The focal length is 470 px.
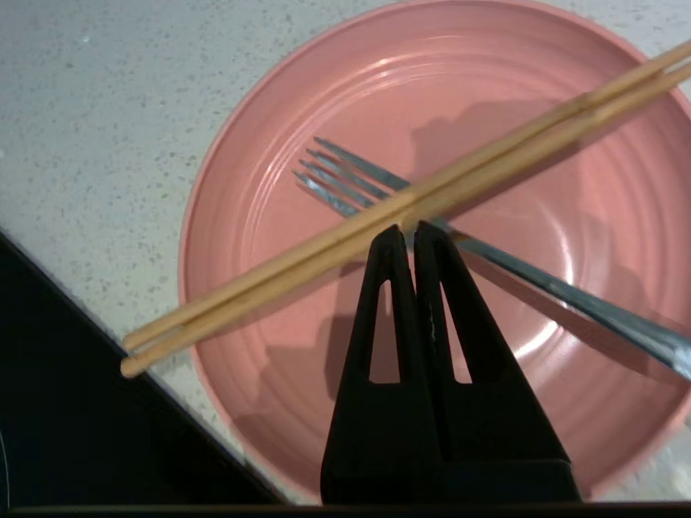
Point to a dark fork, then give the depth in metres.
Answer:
(551,285), 0.150 metres

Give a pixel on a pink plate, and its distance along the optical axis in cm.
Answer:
[622, 215], 16.6 cm

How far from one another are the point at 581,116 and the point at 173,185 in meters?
0.188

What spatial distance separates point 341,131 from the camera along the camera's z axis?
208 mm

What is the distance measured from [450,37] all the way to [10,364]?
0.854 ft

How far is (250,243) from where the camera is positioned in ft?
0.686

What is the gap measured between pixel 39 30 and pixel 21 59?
2.1cm

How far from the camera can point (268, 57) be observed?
23.9 cm

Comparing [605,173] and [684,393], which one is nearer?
[684,393]

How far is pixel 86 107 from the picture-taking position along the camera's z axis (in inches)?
10.59

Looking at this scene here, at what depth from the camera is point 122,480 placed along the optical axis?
0.204 meters

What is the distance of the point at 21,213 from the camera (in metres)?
0.267

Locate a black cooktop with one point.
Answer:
(11,360)

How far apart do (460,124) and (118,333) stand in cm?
18.7

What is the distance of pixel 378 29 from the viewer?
19.5 centimetres

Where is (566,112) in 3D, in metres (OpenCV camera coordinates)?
(0.075, -0.050, 0.155)

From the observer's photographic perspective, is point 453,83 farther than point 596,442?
Yes

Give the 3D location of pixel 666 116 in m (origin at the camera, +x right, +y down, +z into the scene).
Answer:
(0.109, -0.049, 0.154)

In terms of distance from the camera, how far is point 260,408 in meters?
0.183

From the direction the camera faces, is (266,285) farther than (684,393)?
Yes
